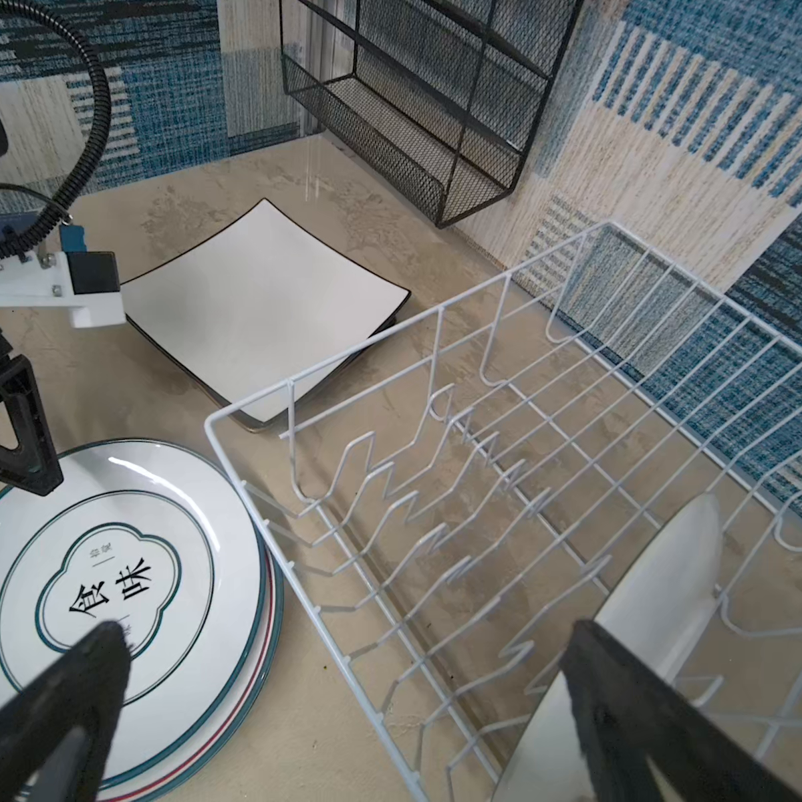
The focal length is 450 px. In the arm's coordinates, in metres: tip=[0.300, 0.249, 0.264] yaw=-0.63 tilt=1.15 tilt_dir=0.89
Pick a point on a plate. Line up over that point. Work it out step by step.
Plate: at (134, 547)
Spot straight below the gripper: (295, 742)
Offset right in the image ≈ -0.125 m
Offset up in the image ≈ 0.108 m
Image right, in the arm's axes = (cos(yaw), sin(yaw)) = (cos(-0.63), sin(-0.63)) = (0.808, -0.589)
Image up, in the arm's axes = (-sin(yaw), cos(yaw)) = (0.589, 0.808)
Move = offset right × image right + offset up × image up = -0.125 × (0.808, -0.589) + 0.108 × (0.589, 0.808) = (-0.037, 0.161) m
New position = tip + move = (0.300, 0.249) + (-0.037, 0.161) = (0.263, 0.410) m
Distance to move = √((-0.037)² + 0.161²) = 0.165 m
Lined up already (within 0.02 m)? 0.165 ≥ 0.02, so no
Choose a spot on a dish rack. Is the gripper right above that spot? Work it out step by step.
Dish rack: at (464, 491)
Spot straight below the gripper: (295, 742)
Offset right in the image ≈ 0.137 m
Offset up in the image ≈ 0.168 m
Image right, in the arm's axes = (cos(yaw), sin(yaw)) = (cos(-0.63), sin(-0.63)) = (0.808, -0.589)
Image up, in the arm's axes = (-sin(yaw), cos(yaw)) = (0.589, 0.808)
Move = offset right × image right + offset up × image up = 0.137 × (0.808, -0.589) + 0.168 × (0.589, 0.808) = (0.210, 0.055) m
New position = tip + move = (0.300, 0.249) + (0.210, 0.055) = (0.510, 0.304) m
Distance to move = √(0.210² + 0.055²) = 0.217 m
Lined up (within 0.02 m)? 0.217 ≥ 0.02, so no
